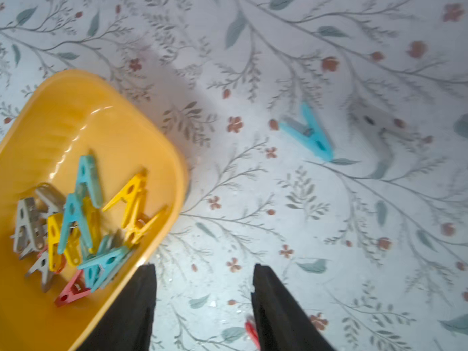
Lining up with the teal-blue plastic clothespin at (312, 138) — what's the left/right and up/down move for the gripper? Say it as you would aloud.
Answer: ten centimetres to the right, then zero centimetres up
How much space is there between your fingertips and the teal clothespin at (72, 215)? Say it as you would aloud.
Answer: nineteen centimetres
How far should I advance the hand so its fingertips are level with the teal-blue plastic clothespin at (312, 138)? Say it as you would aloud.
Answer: thirteen centimetres
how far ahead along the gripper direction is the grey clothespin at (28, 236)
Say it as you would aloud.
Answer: thirteen centimetres
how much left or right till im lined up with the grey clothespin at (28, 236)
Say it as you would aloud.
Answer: twenty centimetres to the left
